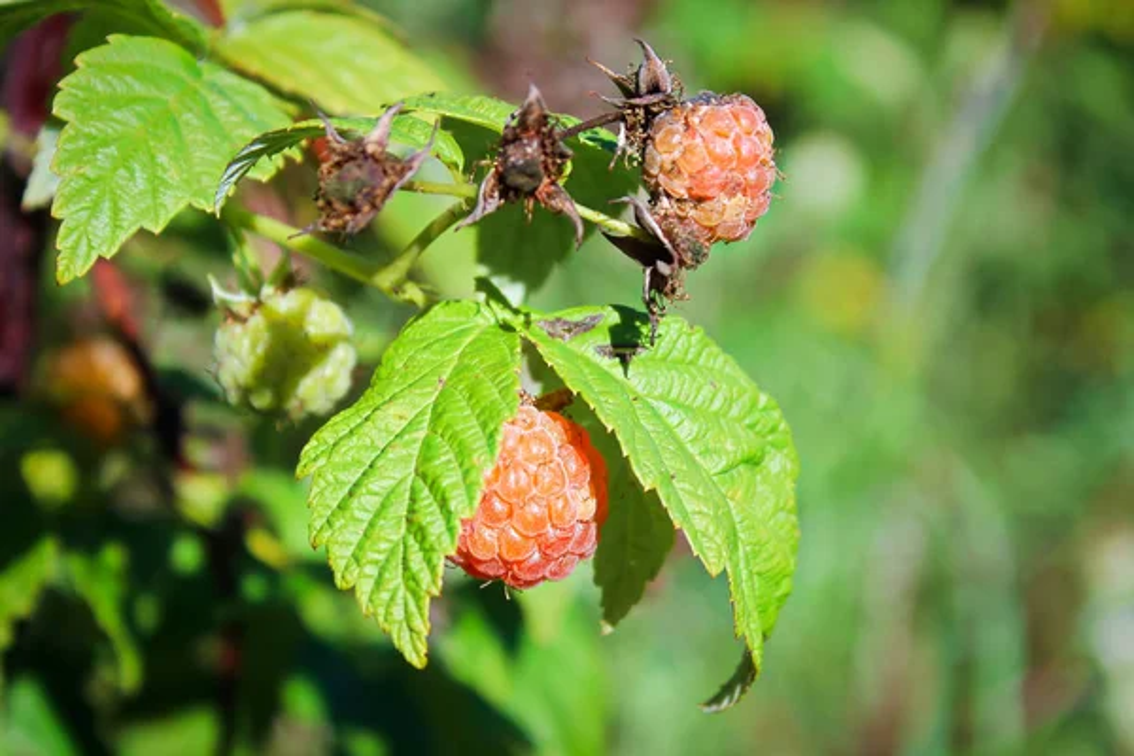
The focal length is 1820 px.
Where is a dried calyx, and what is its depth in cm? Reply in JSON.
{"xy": [687, 172], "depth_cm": 17.1}
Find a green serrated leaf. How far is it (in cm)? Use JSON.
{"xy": [694, 448], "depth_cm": 18.0}
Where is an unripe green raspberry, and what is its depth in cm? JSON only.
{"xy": [286, 354], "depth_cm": 20.0}
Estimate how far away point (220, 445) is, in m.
0.257
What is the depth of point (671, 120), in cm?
17.4
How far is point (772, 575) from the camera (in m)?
0.182
